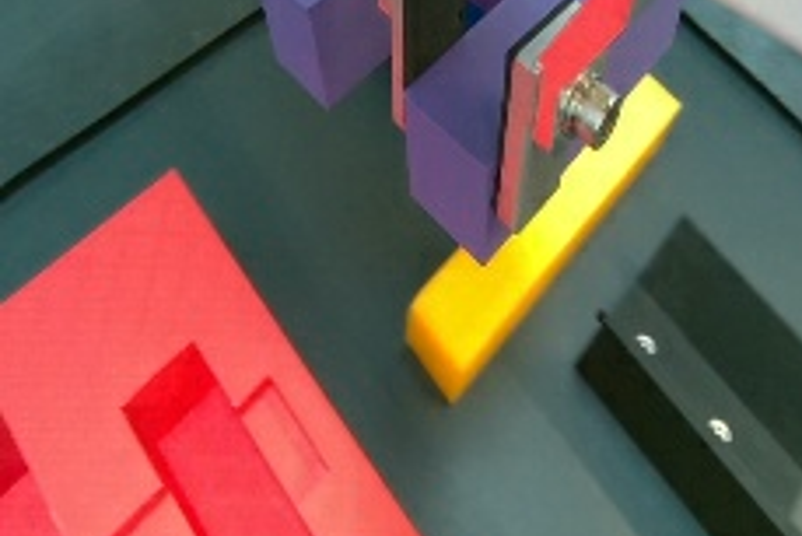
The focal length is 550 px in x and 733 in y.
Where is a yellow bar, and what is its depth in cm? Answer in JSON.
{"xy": [467, 310], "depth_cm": 27.4}
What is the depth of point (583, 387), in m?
0.31
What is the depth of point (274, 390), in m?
0.24
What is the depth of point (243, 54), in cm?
36.7
